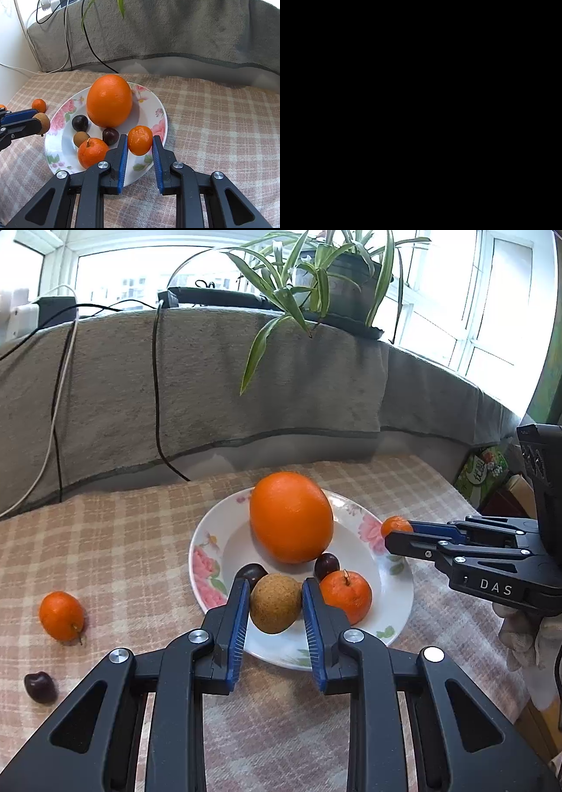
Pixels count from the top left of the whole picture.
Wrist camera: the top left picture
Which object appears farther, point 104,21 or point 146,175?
point 104,21

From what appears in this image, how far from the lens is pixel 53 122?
18.6 cm

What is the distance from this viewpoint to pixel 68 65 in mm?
372

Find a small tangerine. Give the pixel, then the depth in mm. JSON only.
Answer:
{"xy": [140, 143], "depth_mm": 111}

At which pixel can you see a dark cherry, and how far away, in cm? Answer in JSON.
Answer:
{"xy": [110, 136], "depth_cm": 16.7}

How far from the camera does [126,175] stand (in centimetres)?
13.0

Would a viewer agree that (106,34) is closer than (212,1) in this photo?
No

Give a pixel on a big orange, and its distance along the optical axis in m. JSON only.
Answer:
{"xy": [109, 103], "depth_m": 0.160}

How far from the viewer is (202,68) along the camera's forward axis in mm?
255

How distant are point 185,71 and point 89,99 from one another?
0.708 ft

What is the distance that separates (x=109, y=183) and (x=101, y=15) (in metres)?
0.30

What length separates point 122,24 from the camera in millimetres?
234

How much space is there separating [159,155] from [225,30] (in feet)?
0.72

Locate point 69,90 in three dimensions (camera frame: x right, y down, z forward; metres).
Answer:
(-0.173, -0.055, 0.294)

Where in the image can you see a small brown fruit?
(81, 139)

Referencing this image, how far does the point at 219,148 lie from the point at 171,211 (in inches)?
4.03

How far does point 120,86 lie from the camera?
0.551ft

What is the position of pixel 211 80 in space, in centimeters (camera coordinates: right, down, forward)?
(15.2, -6.7, 25.1)

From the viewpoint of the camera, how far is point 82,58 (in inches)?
13.07

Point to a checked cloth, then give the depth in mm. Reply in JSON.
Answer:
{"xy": [225, 119], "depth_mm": 184}

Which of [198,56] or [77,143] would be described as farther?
[198,56]

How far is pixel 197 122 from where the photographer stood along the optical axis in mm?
191
